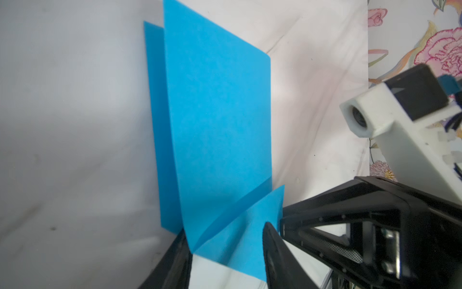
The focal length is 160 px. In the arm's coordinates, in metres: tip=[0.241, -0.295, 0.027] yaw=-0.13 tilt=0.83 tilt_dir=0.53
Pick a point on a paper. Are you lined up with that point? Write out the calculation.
Paper: at (219, 93)
Going straight down, the gripper lands at: (223, 232)
Gap right in the picture ≈ -0.006 m
Gap up in the picture ≈ 0.076 m
Picture right, in the arm's axes = (cos(yaw), sin(yaw)) = (cos(-0.13), sin(-0.13)) = (0.992, -0.130)
Picture up, in the arm's axes = (-sin(yaw), cos(yaw)) = (0.130, 0.992)
Move = gap right · picture right + gap up · picture up = -0.006 · (0.992, -0.130) + 0.076 · (0.130, 0.992) = (0.004, 0.076) m
New position = tip + move = (0.241, -0.295) + (0.004, 0.076) = (0.245, -0.219) m
Distance to move = √(0.004² + 0.076²) = 0.076 m
Lined up (within 0.02 m)? 0.076 ≥ 0.02, so no
